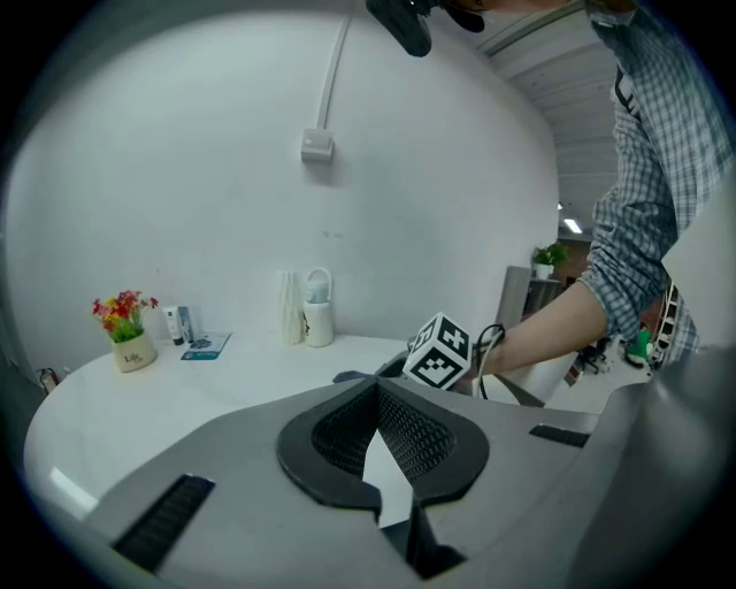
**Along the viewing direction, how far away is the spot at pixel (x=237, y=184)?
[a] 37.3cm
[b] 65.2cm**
[a] 37.3cm

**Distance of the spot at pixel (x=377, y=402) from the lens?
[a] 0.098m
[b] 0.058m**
[a] 0.098m

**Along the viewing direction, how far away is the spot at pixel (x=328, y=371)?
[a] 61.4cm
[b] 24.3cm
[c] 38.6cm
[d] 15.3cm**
[c] 38.6cm

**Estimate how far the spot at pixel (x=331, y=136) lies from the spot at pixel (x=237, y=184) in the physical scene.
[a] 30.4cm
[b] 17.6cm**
[a] 30.4cm

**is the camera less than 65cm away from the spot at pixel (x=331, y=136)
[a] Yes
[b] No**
[a] Yes

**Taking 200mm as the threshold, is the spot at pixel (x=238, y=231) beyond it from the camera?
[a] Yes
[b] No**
[a] Yes

